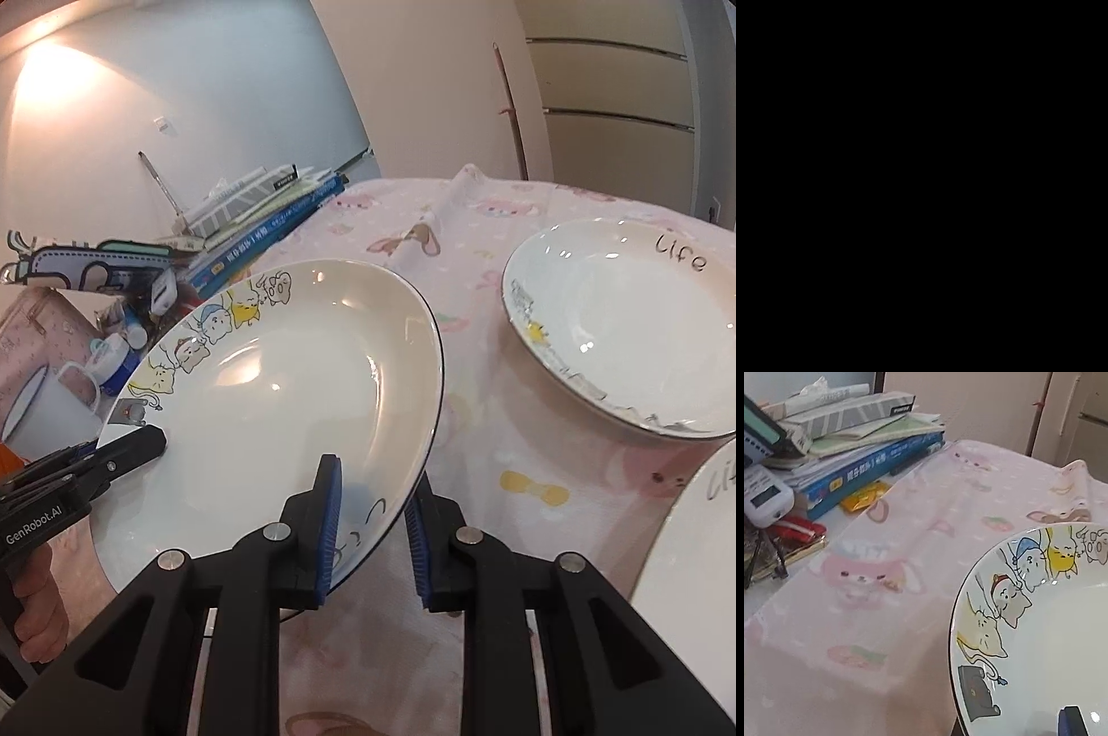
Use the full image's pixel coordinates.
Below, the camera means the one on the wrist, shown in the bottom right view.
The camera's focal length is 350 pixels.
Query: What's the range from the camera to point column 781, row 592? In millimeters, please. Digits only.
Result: 227
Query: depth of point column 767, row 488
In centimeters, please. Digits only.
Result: 26.5
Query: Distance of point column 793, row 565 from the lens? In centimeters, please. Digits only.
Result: 25.7
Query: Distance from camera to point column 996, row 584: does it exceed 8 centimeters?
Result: yes
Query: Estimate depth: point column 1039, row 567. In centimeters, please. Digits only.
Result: 17.2
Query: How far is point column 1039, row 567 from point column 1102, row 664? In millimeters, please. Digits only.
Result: 59
